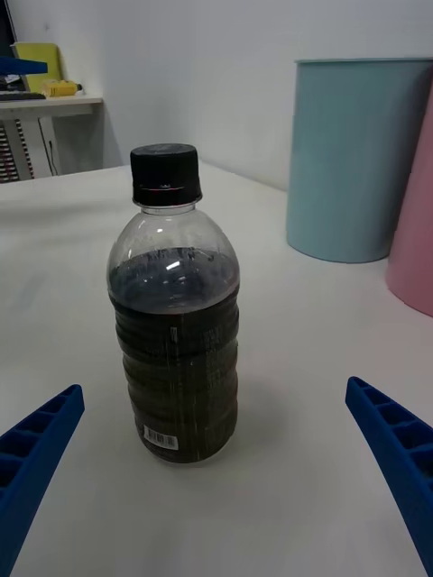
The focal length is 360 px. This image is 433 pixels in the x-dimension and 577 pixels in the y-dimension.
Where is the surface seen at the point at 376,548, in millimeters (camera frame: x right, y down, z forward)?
(86, 136, 184)

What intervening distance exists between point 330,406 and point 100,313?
0.778 ft

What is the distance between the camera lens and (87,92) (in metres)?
1.60

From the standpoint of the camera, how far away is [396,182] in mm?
397

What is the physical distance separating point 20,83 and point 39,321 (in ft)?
7.10

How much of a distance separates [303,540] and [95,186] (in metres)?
0.75

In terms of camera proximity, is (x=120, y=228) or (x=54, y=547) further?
(x=120, y=228)

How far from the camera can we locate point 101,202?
670 millimetres

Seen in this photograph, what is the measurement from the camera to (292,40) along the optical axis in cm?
59.7

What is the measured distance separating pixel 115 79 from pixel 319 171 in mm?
1184

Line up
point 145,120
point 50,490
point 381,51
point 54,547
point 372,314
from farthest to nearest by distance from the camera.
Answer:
1. point 145,120
2. point 381,51
3. point 372,314
4. point 50,490
5. point 54,547

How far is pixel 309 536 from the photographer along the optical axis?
0.621ft

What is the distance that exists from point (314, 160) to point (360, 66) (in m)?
0.10

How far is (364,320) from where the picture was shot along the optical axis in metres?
0.35

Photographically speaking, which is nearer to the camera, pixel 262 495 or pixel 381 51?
pixel 262 495

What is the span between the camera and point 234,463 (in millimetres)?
226

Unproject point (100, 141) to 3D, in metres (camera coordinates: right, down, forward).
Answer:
(-0.524, -0.703, 1.648)

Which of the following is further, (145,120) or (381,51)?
(145,120)

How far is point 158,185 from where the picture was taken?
149mm

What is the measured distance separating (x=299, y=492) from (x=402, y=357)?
16.1cm

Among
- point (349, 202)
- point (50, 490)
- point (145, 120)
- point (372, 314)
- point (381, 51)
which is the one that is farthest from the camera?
point (145, 120)

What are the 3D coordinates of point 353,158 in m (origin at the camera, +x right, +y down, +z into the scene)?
(0.154, -0.146, 0.386)

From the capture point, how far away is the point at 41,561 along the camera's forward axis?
0.595 ft
